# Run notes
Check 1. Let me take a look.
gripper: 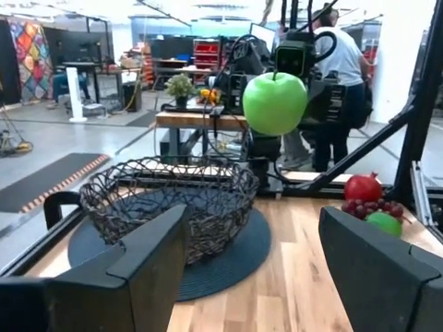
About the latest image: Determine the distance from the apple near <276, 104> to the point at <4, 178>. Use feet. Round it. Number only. 11
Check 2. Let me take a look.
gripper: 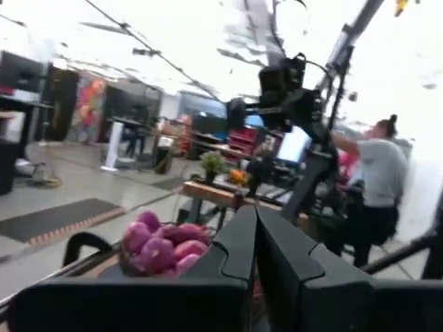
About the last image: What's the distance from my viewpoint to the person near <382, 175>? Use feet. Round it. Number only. 7
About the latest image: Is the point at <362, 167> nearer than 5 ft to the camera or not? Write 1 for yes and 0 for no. 0
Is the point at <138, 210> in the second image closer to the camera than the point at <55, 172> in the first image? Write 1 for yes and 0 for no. 0
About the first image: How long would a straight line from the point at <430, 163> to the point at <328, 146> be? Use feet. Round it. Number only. 6
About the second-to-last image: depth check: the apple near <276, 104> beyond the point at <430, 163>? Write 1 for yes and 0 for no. 0
